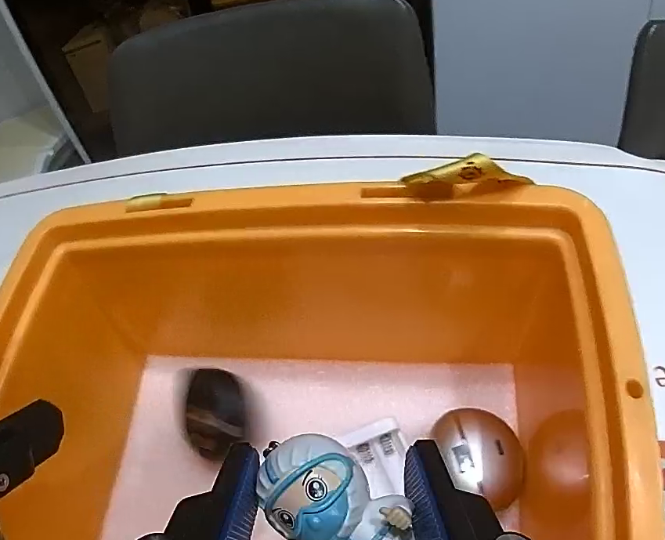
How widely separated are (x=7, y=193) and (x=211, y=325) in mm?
483

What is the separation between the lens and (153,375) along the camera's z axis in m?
0.322

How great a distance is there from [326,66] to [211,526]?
0.498m

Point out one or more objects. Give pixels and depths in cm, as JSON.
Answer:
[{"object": "white-and-blue goggled figurine", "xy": [343, 520], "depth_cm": 10.0}, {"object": "blurred black mouse", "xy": [215, 410], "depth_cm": 22.6}, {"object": "open orange box", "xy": [605, 296], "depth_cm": 16.0}, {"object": "white battery charger", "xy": [378, 439], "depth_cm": 26.1}]

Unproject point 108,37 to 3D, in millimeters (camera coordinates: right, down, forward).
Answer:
(-511, -557, 946)

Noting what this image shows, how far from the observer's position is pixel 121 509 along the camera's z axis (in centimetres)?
26.4

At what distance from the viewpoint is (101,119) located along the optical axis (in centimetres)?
111.4

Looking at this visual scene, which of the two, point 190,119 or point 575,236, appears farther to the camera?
point 190,119

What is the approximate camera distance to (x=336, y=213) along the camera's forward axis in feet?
0.698

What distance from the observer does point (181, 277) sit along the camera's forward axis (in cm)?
25.2

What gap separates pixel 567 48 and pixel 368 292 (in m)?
0.738

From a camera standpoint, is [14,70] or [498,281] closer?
[498,281]

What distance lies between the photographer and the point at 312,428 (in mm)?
284

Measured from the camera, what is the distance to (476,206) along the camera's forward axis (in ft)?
0.656

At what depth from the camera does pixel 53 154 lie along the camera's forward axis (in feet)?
3.691

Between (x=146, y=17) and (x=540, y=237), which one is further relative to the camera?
(x=146, y=17)

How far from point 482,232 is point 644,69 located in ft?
1.145

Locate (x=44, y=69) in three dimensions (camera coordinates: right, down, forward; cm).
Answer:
(-65.8, -48.9, 91.0)
